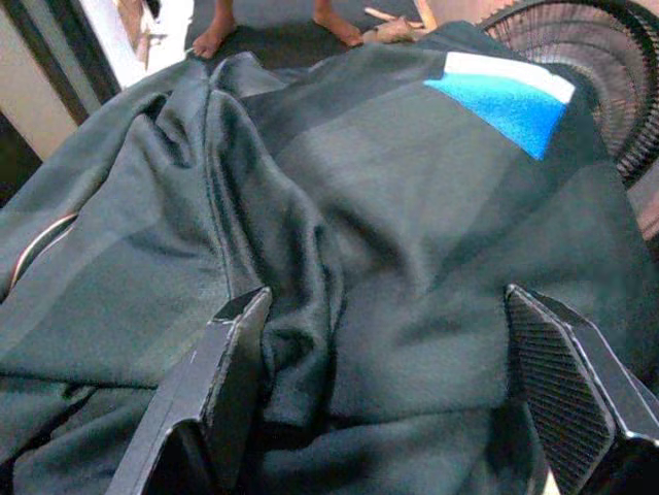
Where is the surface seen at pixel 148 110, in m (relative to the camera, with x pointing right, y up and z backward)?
(-0.072, 0.052, -0.164)

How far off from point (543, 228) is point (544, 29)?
0.497 metres

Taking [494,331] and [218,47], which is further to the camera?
[218,47]

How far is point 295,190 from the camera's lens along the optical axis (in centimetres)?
12.1

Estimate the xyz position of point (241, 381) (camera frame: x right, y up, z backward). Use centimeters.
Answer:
(-1.9, -2.8, -8.7)

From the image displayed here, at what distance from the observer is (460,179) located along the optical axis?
12.0cm

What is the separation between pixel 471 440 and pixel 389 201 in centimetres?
6.3

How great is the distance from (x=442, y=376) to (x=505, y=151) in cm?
6.8

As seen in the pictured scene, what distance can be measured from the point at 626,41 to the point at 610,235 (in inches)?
20.61

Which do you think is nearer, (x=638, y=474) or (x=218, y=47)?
(x=638, y=474)

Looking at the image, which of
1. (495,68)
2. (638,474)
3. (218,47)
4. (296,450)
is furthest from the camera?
(218,47)

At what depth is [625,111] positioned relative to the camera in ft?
1.805

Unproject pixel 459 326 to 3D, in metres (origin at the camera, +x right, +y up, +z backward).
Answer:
(0.031, -0.020, -0.103)

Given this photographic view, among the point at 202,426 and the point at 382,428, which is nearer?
the point at 202,426

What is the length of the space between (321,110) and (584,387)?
106 mm

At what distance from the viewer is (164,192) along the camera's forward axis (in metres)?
0.125

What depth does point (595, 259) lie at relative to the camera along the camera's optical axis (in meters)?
0.125

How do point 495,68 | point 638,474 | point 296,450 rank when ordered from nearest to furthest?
point 638,474 → point 296,450 → point 495,68

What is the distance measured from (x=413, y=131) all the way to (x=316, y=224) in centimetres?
4.2

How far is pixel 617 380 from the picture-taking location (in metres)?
0.072

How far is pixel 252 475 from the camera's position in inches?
3.85

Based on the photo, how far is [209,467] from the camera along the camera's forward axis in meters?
0.073

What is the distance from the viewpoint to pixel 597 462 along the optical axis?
0.230 ft
